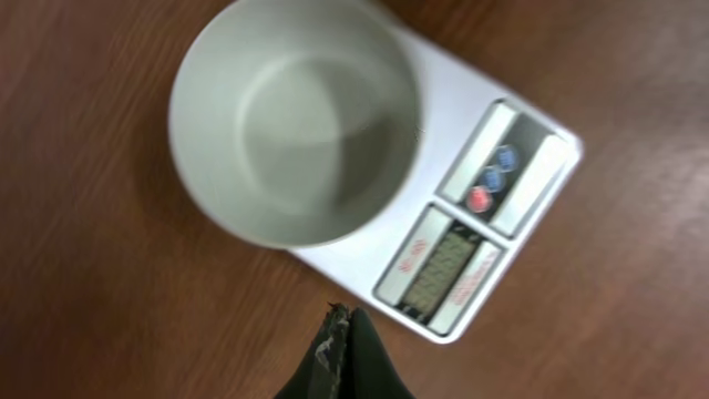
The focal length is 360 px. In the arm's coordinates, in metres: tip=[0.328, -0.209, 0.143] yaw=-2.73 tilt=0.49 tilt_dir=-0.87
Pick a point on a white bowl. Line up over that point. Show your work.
White bowl: at (296, 112)
Going straight down, the gripper lands at: (385, 257)
Gap right in the image ≈ -0.050 m
Gap up in the image ≈ 0.085 m
Image right, in the arm's axes = (cos(yaw), sin(yaw)) = (cos(-2.73), sin(-2.73)) = (-0.916, -0.400)
Image up, in the arm's axes = (-sin(yaw), cos(yaw)) = (0.400, -0.916)
Move = gap right · image right + gap up · image up = -0.050 · (-0.916, -0.400) + 0.085 · (0.400, -0.916) = (0.080, -0.058) m
Goal = tip + move = (0.328, -0.209) + (0.080, -0.058) = (0.408, -0.267) m
Distance to move = √(0.080² + (-0.058)²) = 0.099 m
Lined up to begin with (within 0.02 m)? 0.099 ≥ 0.02, so no
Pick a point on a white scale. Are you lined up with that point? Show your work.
White scale: at (424, 261)
Going straight down, the gripper lands at: (385, 257)
Gap right in the image ≈ 0.024 m
Gap up in the image ≈ -0.002 m
Image right, in the arm's axes = (cos(yaw), sin(yaw)) = (cos(-2.73), sin(-2.73)) = (-0.916, -0.400)
Image up, in the arm's axes = (-sin(yaw), cos(yaw)) = (0.400, -0.916)
Move = gap right · image right + gap up · image up = 0.024 · (-0.916, -0.400) + (-0.002) · (0.400, -0.916) = (-0.023, -0.008) m
Goal = tip + move = (0.328, -0.209) + (-0.023, -0.008) = (0.305, -0.217) m
Distance to move = √((-0.023)² + (-0.008)²) = 0.024 m
Lined up (within 0.02 m)? 0.024 ≥ 0.02, so no
